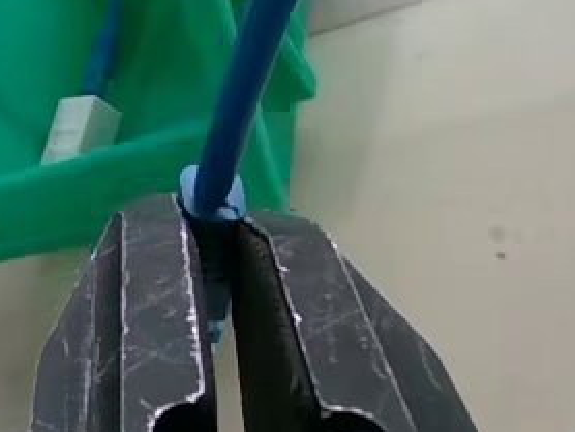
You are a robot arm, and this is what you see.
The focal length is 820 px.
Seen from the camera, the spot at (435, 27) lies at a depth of 27 cm.
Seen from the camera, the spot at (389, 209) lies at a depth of 24 cm.
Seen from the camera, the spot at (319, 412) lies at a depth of 7 cm.
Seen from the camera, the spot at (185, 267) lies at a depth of 8 cm.
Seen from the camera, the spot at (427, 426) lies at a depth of 7 cm.
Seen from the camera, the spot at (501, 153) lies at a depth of 23 cm.
